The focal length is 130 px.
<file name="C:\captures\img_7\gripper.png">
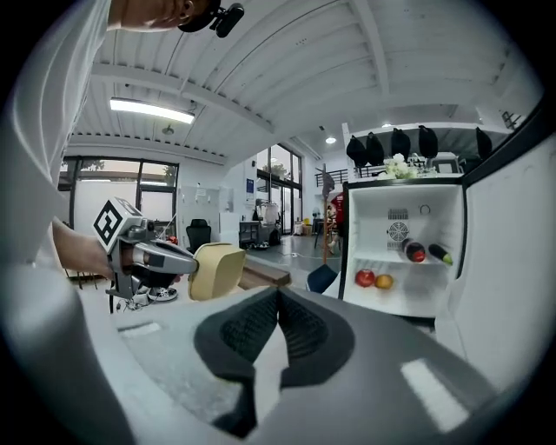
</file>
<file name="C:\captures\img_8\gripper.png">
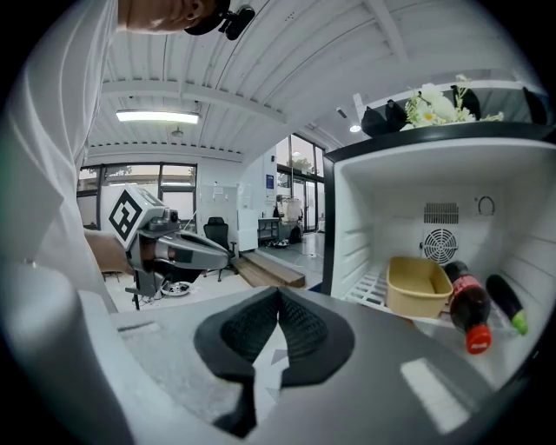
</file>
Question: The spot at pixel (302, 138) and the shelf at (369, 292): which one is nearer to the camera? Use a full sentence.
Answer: Between the spot at pixel (302, 138) and the shelf at (369, 292), the one closer to the camera is the shelf at (369, 292).

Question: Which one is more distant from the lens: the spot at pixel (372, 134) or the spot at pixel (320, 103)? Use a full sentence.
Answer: From the camera's viewpoint, the farther of the spot at pixel (372, 134) and the spot at pixel (320, 103) is the spot at pixel (320, 103).

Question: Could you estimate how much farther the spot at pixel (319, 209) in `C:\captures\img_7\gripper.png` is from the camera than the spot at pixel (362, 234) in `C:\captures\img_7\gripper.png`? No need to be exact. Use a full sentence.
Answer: The spot at pixel (319, 209) in `C:\captures\img_7\gripper.png` sits deeper in the scene than the spot at pixel (362, 234) in `C:\captures\img_7\gripper.png`, by 221 inches.

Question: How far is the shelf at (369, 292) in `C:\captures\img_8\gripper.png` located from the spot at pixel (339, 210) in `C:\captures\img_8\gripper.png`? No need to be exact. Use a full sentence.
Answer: The 3D distance between the shelf at (369, 292) in `C:\captures\img_8\gripper.png` and the spot at pixel (339, 210) in `C:\captures\img_8\gripper.png` comes to 7 inches.

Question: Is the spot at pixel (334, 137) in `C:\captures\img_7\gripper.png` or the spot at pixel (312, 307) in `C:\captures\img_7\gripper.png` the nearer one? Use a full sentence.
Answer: For the spot at pixel (334, 137) in `C:\captures\img_7\gripper.png` versus the spot at pixel (312, 307) in `C:\captures\img_7\gripper.png`, closer to the camera is the spot at pixel (312, 307) in `C:\captures\img_7\gripper.png`.

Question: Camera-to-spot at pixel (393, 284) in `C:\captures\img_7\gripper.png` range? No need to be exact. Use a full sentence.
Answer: The spot at pixel (393, 284) in `C:\captures\img_7\gripper.png` appears at a camera distance of 17 inches.

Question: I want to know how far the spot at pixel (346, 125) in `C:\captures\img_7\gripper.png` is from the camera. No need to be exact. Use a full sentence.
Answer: The range from the camera to the spot at pixel (346, 125) in `C:\captures\img_7\gripper.png` is 39 inches.

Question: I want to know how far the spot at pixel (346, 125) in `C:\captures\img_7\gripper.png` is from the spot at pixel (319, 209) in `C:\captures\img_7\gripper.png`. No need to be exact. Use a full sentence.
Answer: The real-world distance between the spot at pixel (346, 125) in `C:\captures\img_7\gripper.png` and the spot at pixel (319, 209) in `C:\captures\img_7\gripper.png` is approximately 211 inches.

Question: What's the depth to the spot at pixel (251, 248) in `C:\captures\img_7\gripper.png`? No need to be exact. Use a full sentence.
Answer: The image puts the spot at pixel (251, 248) in `C:\captures\img_7\gripper.png` at a depth of 140 inches.

